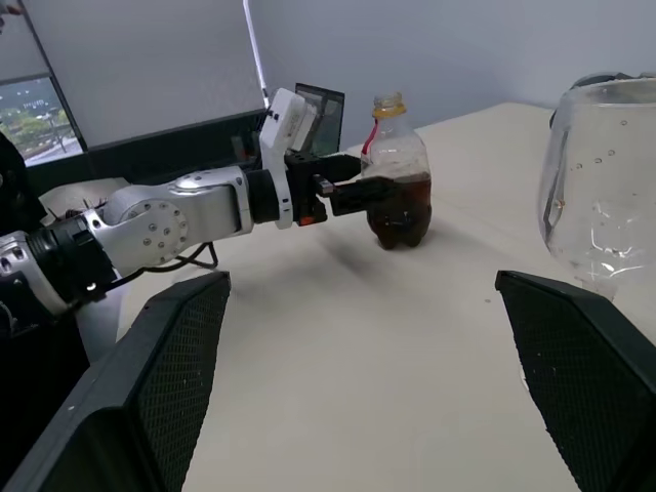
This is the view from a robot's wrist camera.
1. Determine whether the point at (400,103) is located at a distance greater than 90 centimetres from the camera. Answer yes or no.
no
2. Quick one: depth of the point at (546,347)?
approximately 8.1 centimetres
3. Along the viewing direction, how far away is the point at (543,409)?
approximately 8.3 centimetres
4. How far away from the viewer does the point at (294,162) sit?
approximately 37.0 centimetres
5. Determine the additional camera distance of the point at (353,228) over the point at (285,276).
approximately 6.2 centimetres
